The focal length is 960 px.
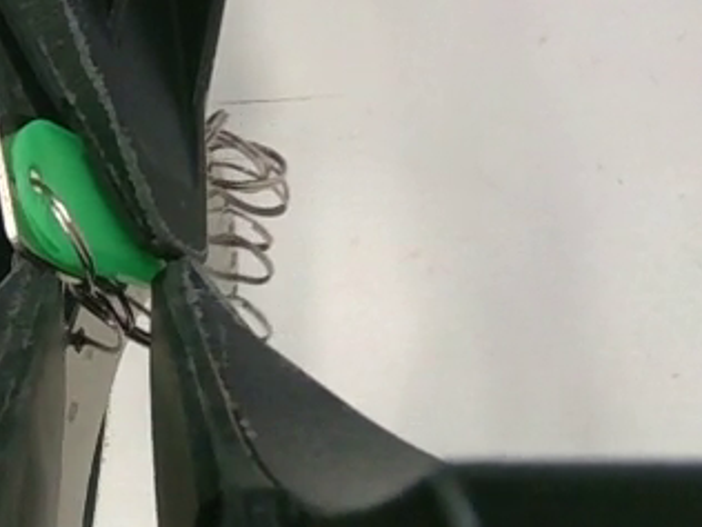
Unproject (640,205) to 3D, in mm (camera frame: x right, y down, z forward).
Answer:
(131, -29, 494)

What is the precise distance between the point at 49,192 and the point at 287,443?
0.239 ft

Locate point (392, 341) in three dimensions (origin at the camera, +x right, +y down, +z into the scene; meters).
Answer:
(0.015, 0.034, 0.452)

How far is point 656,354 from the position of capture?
1.478 ft

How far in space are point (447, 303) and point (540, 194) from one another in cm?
7.9

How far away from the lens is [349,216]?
19.36 inches

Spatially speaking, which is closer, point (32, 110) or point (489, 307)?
point (32, 110)

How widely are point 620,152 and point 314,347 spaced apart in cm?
18.5

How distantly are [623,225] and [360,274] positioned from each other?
0.122 m

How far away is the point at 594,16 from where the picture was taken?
1.862 feet

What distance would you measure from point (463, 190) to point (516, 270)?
0.168ft

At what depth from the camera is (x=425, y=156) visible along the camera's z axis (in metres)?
0.513

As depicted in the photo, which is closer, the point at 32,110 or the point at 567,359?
the point at 32,110

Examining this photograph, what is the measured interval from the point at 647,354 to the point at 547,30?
0.202m

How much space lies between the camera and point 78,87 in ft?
0.448

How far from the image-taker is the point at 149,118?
0.150 m

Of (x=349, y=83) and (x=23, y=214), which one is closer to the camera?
(x=23, y=214)

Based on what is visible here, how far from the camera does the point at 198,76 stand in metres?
0.165

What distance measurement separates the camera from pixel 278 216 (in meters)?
0.492

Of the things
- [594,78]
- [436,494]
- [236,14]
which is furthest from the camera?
[236,14]

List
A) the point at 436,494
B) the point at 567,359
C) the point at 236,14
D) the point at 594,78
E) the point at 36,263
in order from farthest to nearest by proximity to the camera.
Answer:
1. the point at 236,14
2. the point at 594,78
3. the point at 567,359
4. the point at 36,263
5. the point at 436,494

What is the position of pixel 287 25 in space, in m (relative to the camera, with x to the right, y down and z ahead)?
(-0.038, -0.142, 0.570)

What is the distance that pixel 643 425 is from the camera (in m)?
0.432
